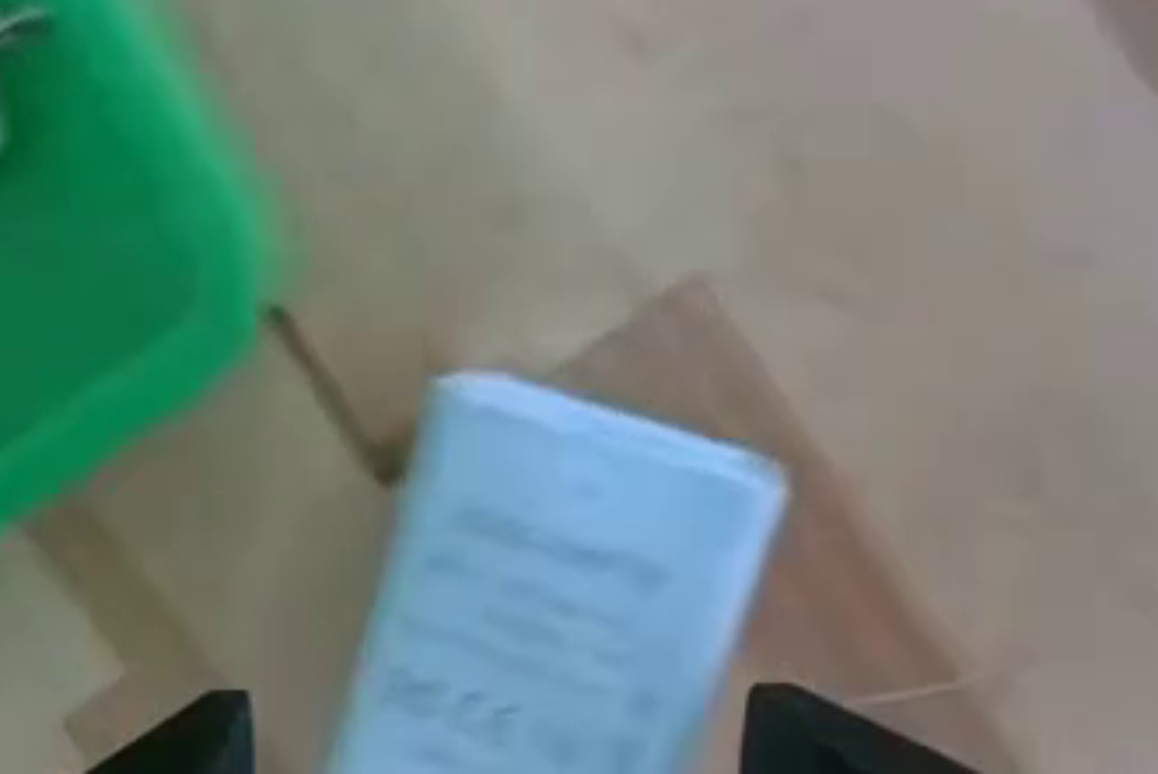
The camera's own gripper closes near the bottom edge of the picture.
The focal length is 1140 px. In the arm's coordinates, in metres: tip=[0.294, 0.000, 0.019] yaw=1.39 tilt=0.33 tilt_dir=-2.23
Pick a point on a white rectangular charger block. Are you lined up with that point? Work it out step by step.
White rectangular charger block: pixel (561, 639)
Going straight down, the gripper lands at: (535, 736)
Offset right in the image ≈ 0.002 m
Offset up in the image ≈ 0.010 m
Image right, in the arm's axes = (cos(yaw), sin(yaw)) = (cos(1.39), sin(1.39)) = (0.180, 0.984)
Image up, in the arm's axes = (-sin(yaw), cos(yaw)) = (-0.984, 0.180)
Move = offset right × image right + offset up × image up = 0.002 × (0.180, 0.984) + 0.010 × (-0.984, 0.180) = (-0.009, 0.004) m
Goal = tip + move = (0.294, 0.000) + (-0.009, 0.004) = (0.285, 0.004) m
Distance to move = √((-0.009)² + 0.004²) = 0.010 m
Lined up (within 0.02 m)? 0.010 < 0.02, so yes
